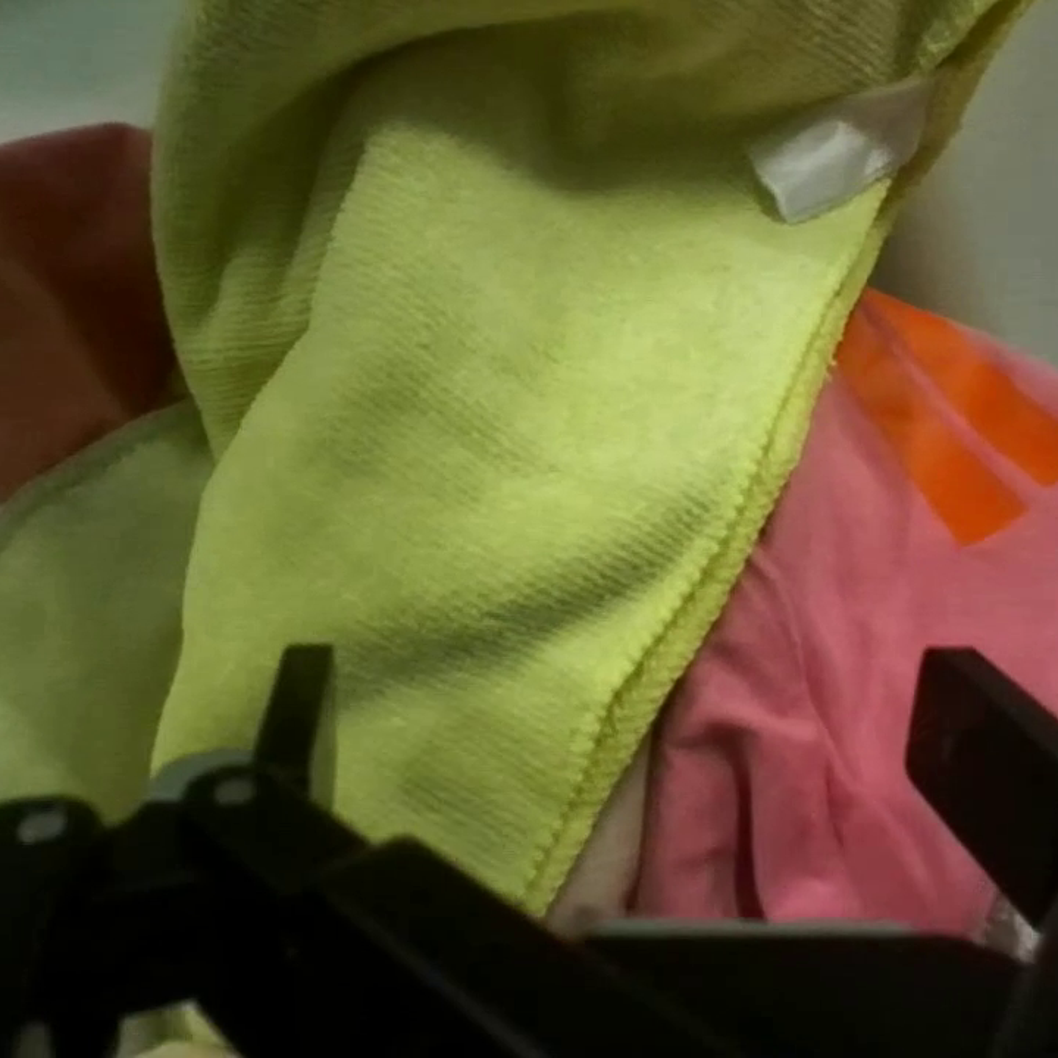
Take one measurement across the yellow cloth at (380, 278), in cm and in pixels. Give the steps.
Physical size ≈ 12.2 cm
Opposite edges: (154, 167), (783, 478)
Size in the image = √((783 − 154)² + (478 − 167)²) = 702 px
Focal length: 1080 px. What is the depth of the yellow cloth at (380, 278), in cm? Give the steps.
Distance = focal length × physical size ÷ size in the image = 1080 × 12.2 ÷ 702 = 18.8 cm
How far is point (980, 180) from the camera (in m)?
0.222
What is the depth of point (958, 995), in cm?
8.7
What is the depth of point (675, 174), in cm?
20.7
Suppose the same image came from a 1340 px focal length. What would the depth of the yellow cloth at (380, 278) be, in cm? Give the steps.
Distance = focal length × physical size ÷ size in the image = 1340 × 12.2 ÷ 702 = 23.3 cm
